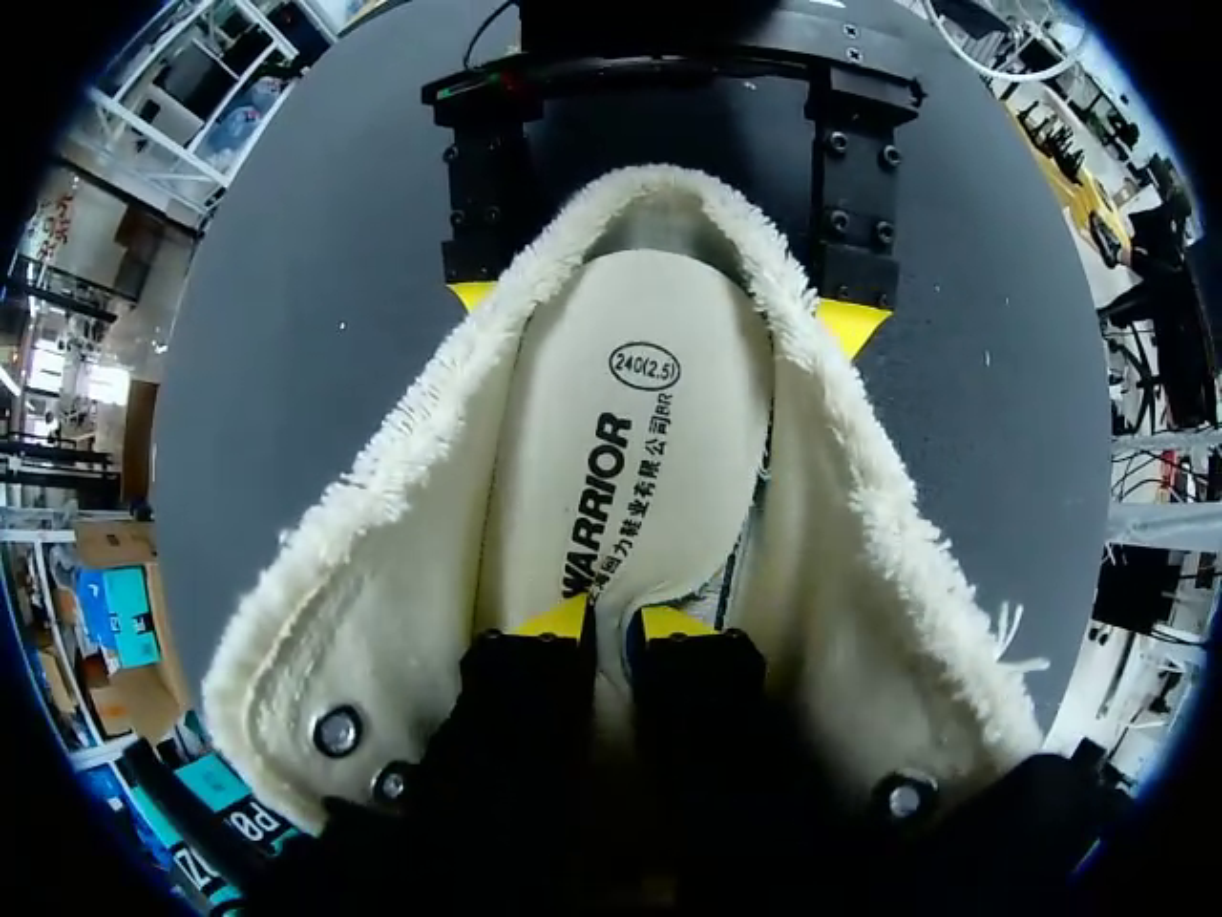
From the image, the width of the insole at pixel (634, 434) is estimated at 6.4 cm.
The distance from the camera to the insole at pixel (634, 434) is 9.8 cm.
